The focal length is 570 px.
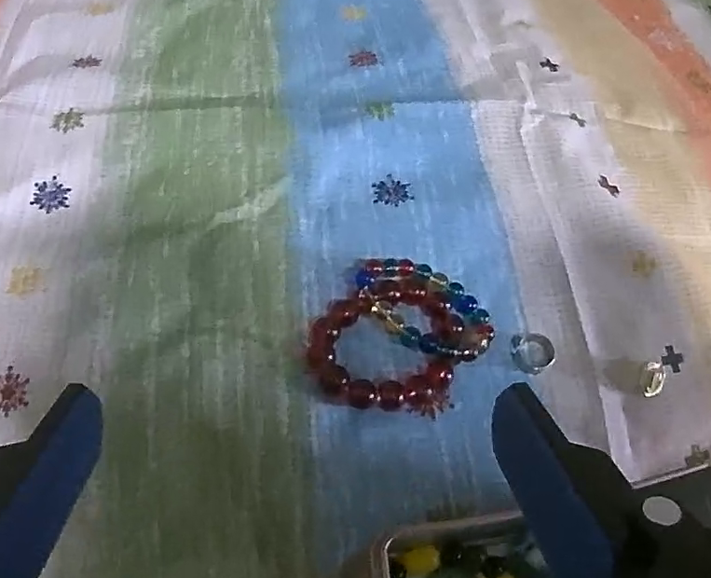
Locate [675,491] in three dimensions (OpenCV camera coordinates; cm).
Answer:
(13.1, 8.3, 19.6)

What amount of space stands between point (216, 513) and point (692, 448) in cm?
23.7

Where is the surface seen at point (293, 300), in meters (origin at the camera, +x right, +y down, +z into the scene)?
(-0.030, 0.006, 0.272)

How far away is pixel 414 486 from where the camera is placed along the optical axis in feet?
0.78

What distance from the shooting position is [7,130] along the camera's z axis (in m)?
0.29

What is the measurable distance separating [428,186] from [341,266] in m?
0.07

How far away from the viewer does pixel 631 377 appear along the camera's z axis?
0.28 metres

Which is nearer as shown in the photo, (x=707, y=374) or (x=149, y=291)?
(x=149, y=291)

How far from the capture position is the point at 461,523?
0.568 ft

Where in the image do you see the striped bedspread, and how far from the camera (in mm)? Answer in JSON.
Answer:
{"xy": [194, 151], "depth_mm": 307}

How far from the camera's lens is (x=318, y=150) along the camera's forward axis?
0.32 m

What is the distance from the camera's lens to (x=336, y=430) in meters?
0.24

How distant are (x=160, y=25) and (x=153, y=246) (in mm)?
187

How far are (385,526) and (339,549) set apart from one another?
0.071ft

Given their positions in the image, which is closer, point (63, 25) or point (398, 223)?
point (398, 223)

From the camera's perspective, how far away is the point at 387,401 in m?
0.25

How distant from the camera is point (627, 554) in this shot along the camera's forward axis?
0.07m

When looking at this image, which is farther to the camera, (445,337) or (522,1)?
(522,1)
